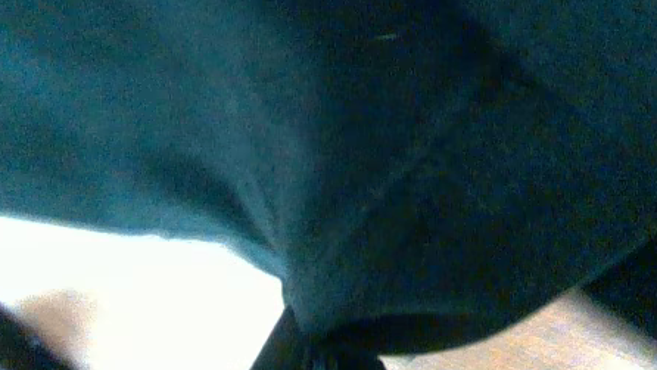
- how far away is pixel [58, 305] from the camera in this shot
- around 0.306 m
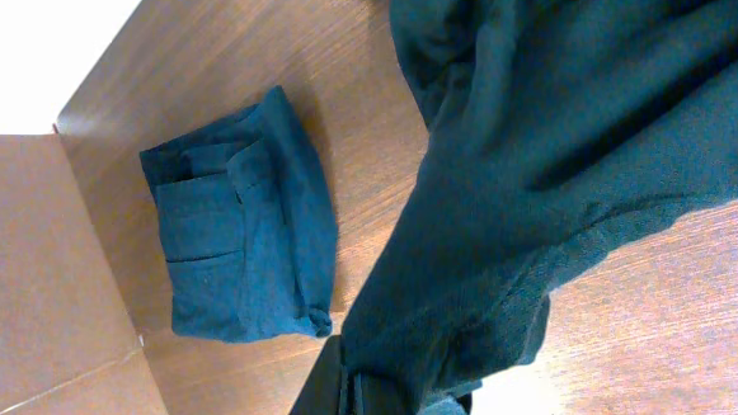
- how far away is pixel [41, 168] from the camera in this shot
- around 0.668 m
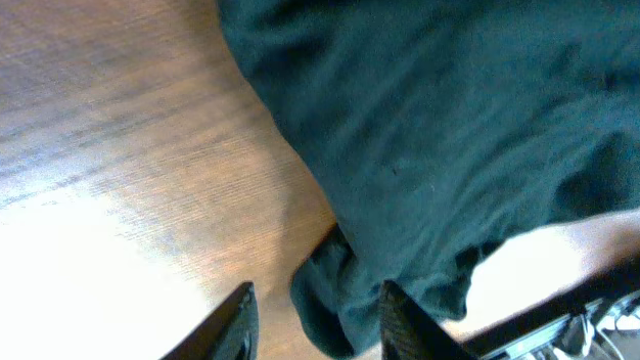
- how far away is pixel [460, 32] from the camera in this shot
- around 0.127 m
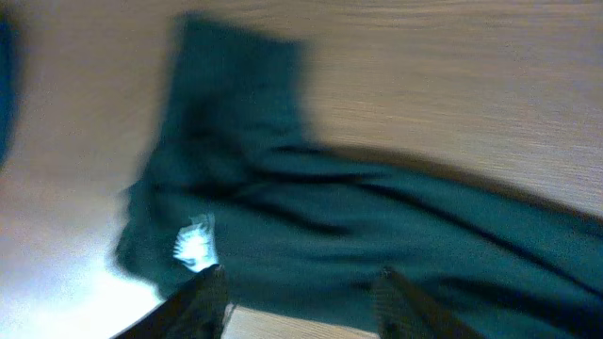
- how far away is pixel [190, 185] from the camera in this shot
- around 0.251 m
